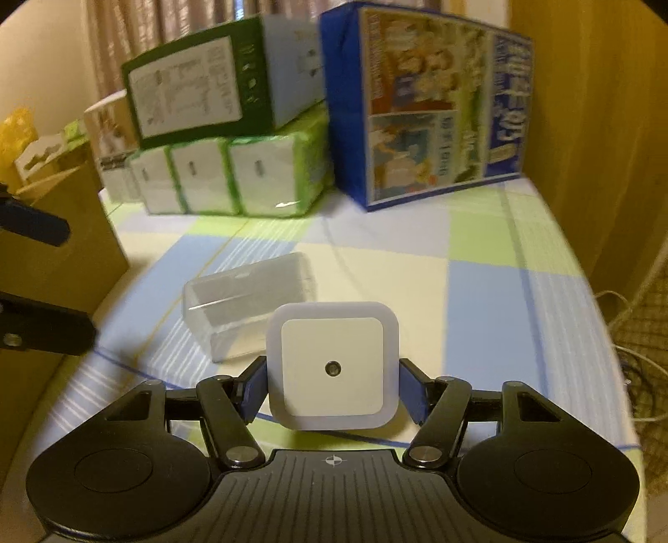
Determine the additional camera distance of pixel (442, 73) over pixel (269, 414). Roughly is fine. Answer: Something like 8 centimeters.
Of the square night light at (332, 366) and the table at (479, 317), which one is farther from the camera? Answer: The more distant is the table.
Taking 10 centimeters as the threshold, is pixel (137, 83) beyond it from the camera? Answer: yep
